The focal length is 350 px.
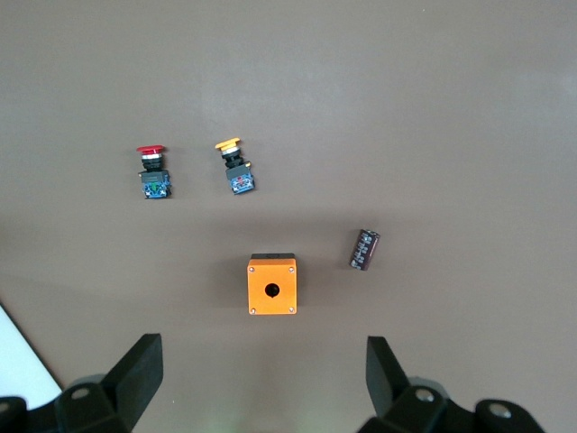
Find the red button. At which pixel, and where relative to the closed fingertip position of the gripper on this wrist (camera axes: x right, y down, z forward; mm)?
[154,172], offset (-192, -127, 354)

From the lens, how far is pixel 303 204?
0.559 meters

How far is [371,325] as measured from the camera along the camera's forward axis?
602 millimetres

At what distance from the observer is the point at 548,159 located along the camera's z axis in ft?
1.811

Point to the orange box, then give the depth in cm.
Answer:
(271, 285), 53.0 cm

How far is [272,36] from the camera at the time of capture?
0.509 meters

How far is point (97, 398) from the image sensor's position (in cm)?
10.6

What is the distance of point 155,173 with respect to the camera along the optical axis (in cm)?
51.8

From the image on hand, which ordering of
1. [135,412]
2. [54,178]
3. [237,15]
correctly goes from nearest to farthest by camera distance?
[135,412]
[237,15]
[54,178]

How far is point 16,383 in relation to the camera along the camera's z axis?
22.55 inches

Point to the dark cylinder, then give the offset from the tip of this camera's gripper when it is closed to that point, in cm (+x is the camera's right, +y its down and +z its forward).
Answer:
(365, 250), offset (12.8, -0.9, 38.4)

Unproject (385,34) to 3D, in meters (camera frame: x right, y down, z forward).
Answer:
(0.140, -0.270, 0.512)

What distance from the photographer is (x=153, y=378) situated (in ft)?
0.472

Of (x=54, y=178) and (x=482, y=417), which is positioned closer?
(x=482, y=417)

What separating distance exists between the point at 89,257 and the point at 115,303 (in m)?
0.088

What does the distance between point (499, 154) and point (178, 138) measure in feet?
1.650

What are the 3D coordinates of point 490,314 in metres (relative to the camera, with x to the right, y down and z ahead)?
(0.348, 0.168, 0.602)

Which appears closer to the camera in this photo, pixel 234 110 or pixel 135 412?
pixel 135 412

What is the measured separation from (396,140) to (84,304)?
58.0cm

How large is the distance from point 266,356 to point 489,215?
0.447 metres
